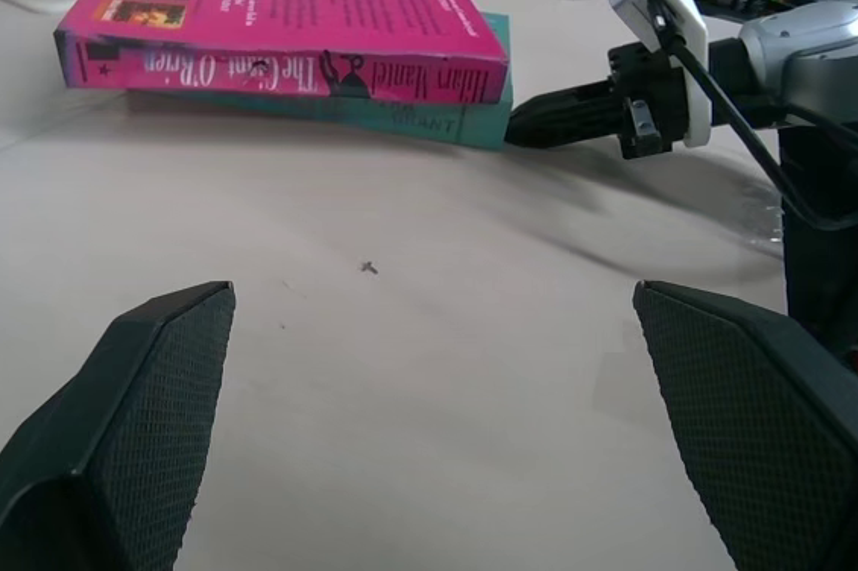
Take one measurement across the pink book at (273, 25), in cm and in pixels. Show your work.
Actual size ≈ 23.5 cm
Opposite edges: (68, 15), (494, 36)
Apparent size = √((494 − 68)² + (36 − 15)²) = 427 px
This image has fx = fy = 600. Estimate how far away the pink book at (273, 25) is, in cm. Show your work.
Distance = focal length × actual size ÷ apparent size = 600 × 23.5 ÷ 427 = 33.0 cm
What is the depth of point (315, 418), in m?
0.198
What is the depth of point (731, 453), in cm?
7.5
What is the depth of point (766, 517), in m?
0.068
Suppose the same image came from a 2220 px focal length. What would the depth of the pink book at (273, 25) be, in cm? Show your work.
Distance = focal length × actual size ÷ apparent size = 2220 × 23.5 ÷ 427 = 122.2 cm
